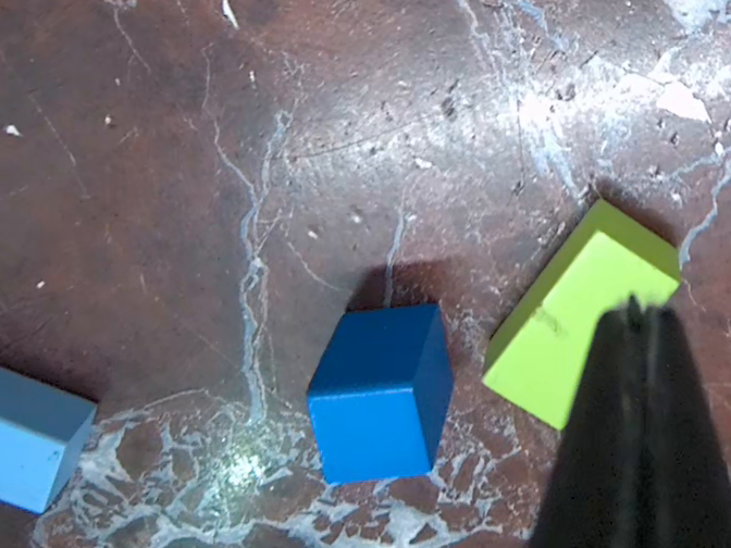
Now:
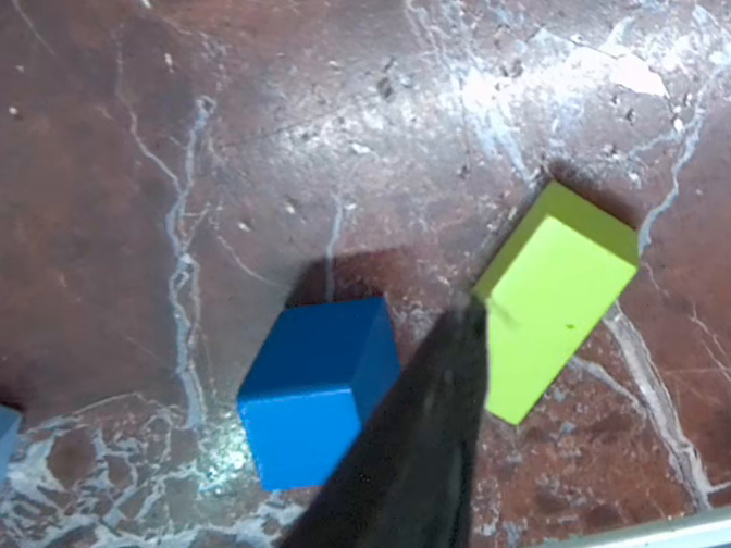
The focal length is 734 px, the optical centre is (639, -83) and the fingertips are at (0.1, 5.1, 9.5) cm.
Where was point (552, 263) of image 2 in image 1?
[597, 277]
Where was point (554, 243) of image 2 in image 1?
[601, 257]
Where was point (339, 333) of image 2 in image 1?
[398, 337]
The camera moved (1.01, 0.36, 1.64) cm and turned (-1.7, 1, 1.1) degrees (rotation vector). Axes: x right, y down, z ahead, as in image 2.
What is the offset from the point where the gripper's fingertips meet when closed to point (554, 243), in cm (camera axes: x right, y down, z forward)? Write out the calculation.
In image 1: (601, 257)
Lens distortion: small
Without the rotation = (601, 257) rotated by (1.7, -1, -1.1) degrees = (595, 232)
Parallax in x = 595 − 554 = 41 px
Pixels from centre = 595 − 639 = -44 px
Depth = (focal length × move right − pixels from centre × move ahead) / parallax = (734 × 1.01 − (-44) × 1.64) / 41 = (741.34 − (-72.16)) / 41 = 813.5 / 41 = 19.8 cm
Right of the camera ≈ -2.3 cm
Down from the camera ≈ 8.2 cm
Offset = (right, down, depth) − fingertips = (-2.3, 8.2, 19.8) − (0.1, 5.1, 9.5) = (-2.4, 3.1, 10.3) cm
If I closed now, would that point be between the fingertips? no
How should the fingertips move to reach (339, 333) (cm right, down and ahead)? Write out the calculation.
In image 1: (398, 337)
Lens distortion: small
Without the rotation = (398, 337) rotated by (1.7, -1, -1.1) degrees = (396, 315)
Parallax in x = 396 − 339 = 57 px
Pixels from centre = 396 − 639 = -243 px
Depth = (focal length × move right − pixels from centre × move ahead) / parallax = (734 × 1.01 − (-243) × 1.64) / 57 = (741.34 − (-398.52)) / 57 = 1139.86 / 57 = 20.0 cm
Right of the camera ≈ -8.2 cm
Down from the camera ≈ 10.6 cm
Offset = (right, down, depth) − fingertips = (-8.2, 10.6, 20.0) − (0.1, 5.1, 9.5) = (-8.3, 5.5, 10.5) cm
If I closed now, would that point be between the fingertips? no
